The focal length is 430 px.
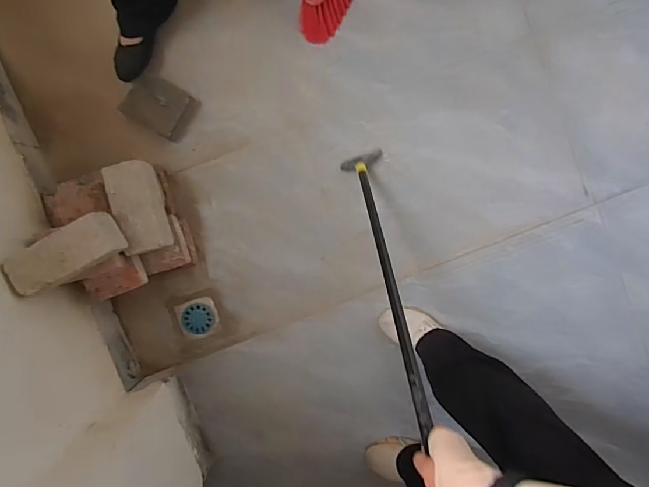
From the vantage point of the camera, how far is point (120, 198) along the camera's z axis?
81.0 cm

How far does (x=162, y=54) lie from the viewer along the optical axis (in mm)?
927

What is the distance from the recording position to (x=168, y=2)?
88.7 cm

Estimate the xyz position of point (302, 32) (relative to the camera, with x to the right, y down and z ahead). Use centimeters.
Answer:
(-5.1, -47.8, 96.4)

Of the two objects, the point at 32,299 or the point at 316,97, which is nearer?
the point at 32,299

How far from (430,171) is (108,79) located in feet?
2.60

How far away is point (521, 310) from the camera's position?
0.98 metres

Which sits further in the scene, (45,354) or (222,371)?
(222,371)

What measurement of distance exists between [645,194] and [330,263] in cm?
75.8

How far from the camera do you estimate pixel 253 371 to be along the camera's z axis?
3.387 ft

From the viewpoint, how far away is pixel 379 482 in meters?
1.07

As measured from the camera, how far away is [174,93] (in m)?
0.91

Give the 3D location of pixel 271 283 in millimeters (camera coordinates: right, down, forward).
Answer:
(-129, 97, 1030)

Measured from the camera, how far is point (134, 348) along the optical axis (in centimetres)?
100.4

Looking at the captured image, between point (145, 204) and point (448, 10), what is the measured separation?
77.0 centimetres

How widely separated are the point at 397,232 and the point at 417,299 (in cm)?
16.3

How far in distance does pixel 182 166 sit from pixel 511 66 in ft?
2.56

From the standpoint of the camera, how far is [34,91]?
950 millimetres

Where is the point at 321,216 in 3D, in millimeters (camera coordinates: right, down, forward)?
(-8, -64, 1007)

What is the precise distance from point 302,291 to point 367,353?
0.22m
